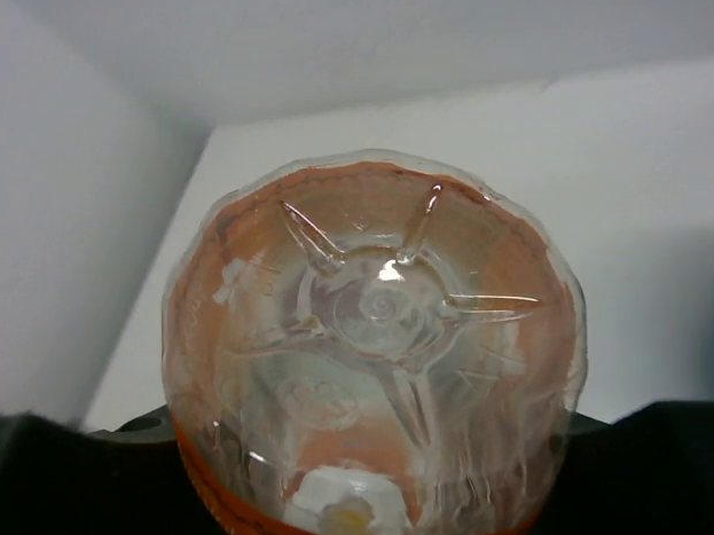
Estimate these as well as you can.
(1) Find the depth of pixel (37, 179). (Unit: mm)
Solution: Looks like 777 mm.
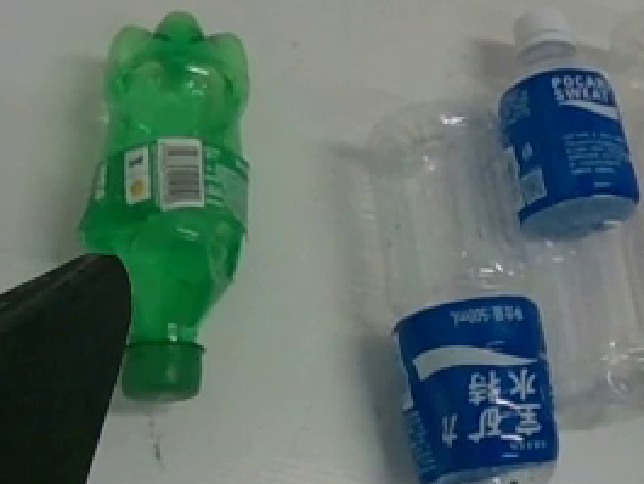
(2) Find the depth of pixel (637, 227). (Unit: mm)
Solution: Looks like 496 mm.
